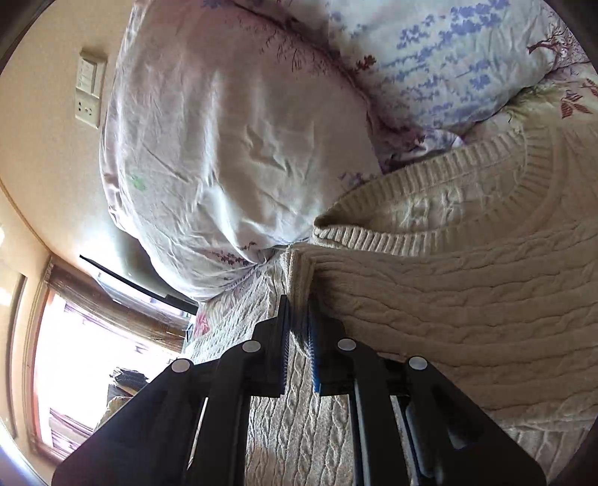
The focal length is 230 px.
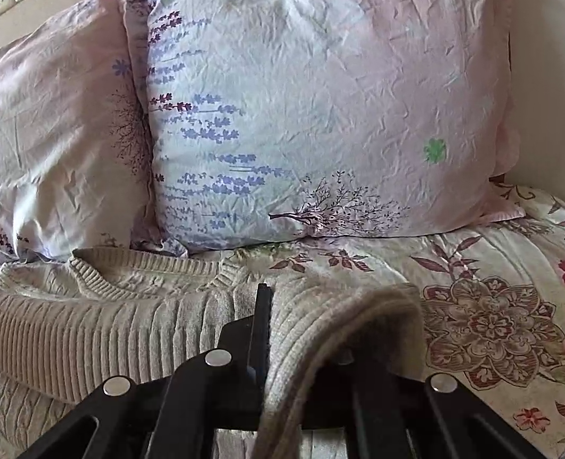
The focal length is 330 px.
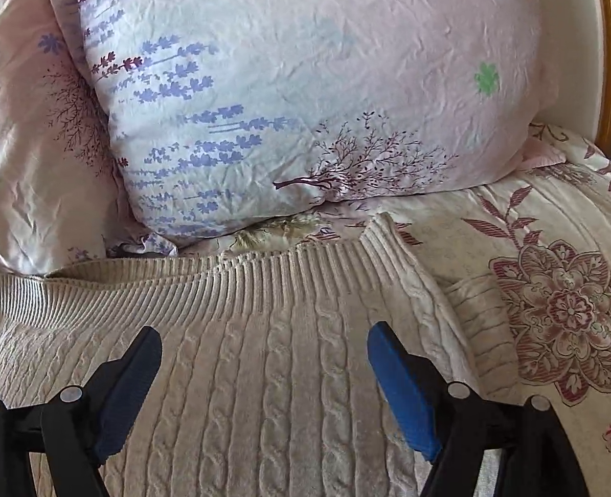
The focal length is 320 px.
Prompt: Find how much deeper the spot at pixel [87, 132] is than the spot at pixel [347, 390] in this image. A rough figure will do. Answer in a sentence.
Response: The spot at pixel [87, 132] sits 71 millimeters further back.

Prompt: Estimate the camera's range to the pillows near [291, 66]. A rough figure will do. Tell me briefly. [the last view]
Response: Approximately 165 millimeters.

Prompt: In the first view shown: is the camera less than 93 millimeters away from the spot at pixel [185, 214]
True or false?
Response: False.

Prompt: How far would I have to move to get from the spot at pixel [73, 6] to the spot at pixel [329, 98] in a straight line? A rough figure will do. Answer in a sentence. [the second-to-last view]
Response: I'd say 355 millimeters.

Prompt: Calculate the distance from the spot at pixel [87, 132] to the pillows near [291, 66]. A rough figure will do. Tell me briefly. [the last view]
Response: Best guess: 186 millimeters.

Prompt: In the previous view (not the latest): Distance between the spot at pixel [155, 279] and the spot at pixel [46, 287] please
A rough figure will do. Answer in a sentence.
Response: It comes to 153 millimeters.

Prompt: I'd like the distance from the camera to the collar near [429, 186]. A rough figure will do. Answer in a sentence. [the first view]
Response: The depth is 150 millimeters.

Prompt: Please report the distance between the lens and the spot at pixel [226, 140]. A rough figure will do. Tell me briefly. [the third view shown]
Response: Depth: 200 millimeters.

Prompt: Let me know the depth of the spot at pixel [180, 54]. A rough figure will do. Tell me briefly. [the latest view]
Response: Approximately 163 millimeters.

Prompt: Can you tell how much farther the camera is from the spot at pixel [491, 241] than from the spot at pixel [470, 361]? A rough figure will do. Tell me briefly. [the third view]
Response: Approximately 86 millimeters.

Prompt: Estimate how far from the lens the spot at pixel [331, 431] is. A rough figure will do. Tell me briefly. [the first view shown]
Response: Estimated at 119 millimeters.

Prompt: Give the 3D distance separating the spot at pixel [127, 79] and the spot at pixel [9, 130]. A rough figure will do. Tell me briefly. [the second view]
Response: Best guess: 166 millimeters.

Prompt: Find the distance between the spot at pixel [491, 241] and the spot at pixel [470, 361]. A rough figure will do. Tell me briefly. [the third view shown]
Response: About 122 millimeters.

